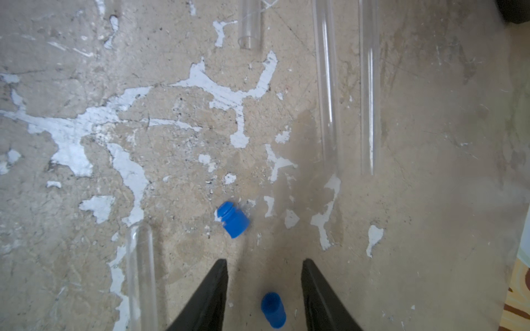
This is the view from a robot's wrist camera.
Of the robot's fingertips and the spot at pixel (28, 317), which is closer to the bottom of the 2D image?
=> the spot at pixel (28, 317)
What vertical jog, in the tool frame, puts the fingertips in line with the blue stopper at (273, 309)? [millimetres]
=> 66 mm down
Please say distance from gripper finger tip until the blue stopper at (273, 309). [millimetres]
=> 68 mm
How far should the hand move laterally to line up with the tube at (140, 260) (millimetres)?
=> 76 mm left
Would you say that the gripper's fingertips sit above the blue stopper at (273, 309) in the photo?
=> yes
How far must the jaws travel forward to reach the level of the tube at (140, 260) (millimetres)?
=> 14 mm
